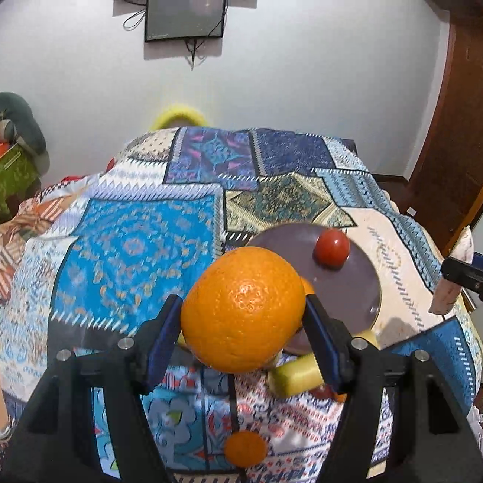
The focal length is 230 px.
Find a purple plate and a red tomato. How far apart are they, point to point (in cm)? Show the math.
Purple plate: at (354, 282), depth ≈ 28.0 cm
Red tomato: at (331, 246), depth ≈ 27.8 cm
Offset across the image ≈ 6.1 cm
Depth offset = 28.0 − 27.8 = 0.2 cm
Distance = √(offset across the image² + depth offset²) = √(6.1² + 0.2²) = 6.1 cm
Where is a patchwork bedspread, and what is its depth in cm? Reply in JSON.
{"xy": [139, 237], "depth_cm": 30.3}
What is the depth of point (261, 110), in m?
1.204
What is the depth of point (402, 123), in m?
1.398
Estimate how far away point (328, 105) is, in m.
1.238
